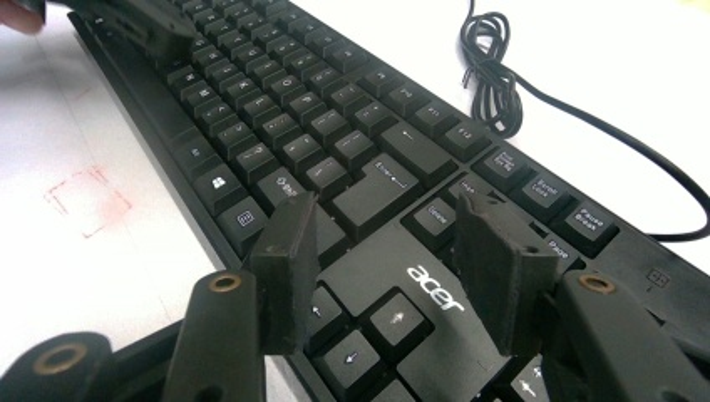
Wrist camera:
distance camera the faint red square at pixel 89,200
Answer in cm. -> 17.8 cm
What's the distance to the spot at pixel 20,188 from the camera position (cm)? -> 18.4 cm
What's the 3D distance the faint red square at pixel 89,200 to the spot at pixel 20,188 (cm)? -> 4.0 cm
